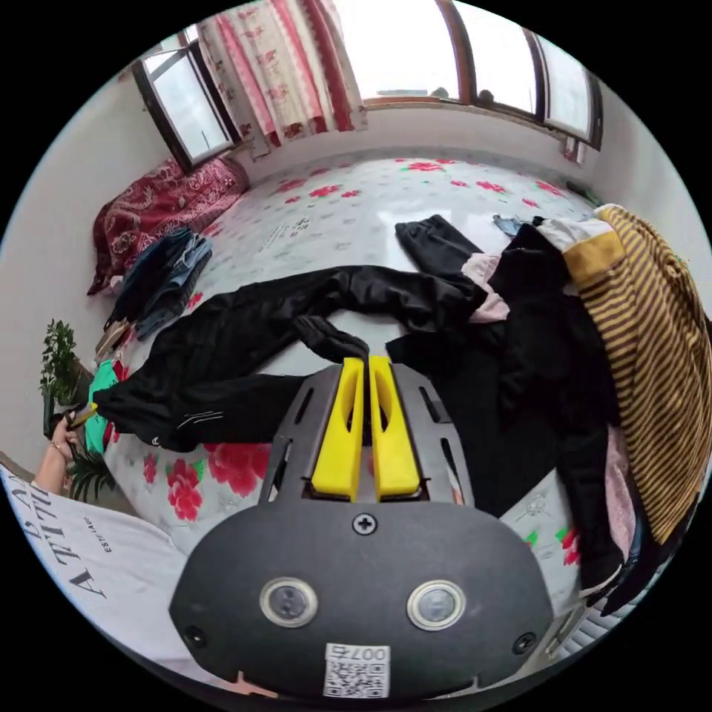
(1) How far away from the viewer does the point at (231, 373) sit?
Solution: 381 millimetres.
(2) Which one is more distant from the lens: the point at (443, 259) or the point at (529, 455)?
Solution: The point at (443, 259).
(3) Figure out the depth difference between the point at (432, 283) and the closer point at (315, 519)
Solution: 281 millimetres.
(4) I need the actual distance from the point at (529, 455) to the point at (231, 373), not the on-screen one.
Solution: 551 millimetres.
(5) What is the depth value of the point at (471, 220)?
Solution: 495 millimetres.
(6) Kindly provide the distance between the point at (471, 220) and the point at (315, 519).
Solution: 749 millimetres.
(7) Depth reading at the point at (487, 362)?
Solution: 304 millimetres.
